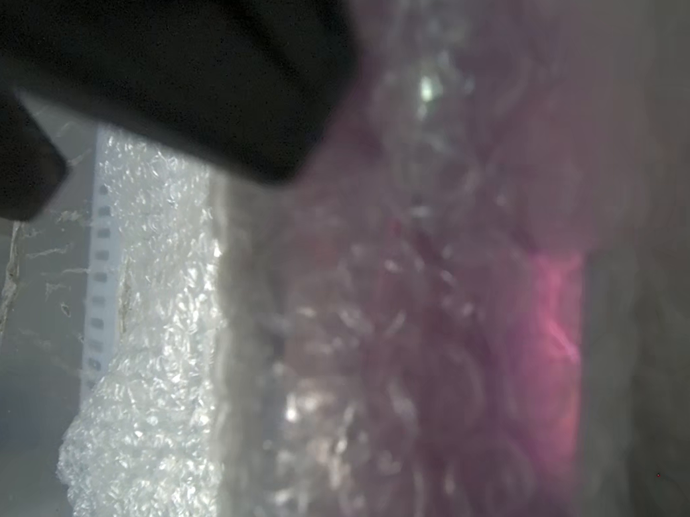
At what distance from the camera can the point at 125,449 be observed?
23.0cm

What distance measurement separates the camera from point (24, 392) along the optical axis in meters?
0.338

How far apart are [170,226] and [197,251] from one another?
0.024 m

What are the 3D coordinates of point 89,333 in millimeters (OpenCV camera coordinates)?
(-133, 39, 265)

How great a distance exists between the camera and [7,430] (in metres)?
0.365

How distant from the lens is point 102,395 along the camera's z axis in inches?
9.86

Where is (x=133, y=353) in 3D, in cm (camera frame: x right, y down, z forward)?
(-9.6, 4.3, 22.8)

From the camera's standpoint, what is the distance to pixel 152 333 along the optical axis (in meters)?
0.215

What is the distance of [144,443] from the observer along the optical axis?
8.55 inches

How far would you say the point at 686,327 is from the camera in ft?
0.237

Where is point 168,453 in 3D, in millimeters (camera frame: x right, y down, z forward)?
(-74, 79, 202)

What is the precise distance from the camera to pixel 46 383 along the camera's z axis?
309 mm

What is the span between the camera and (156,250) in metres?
0.217
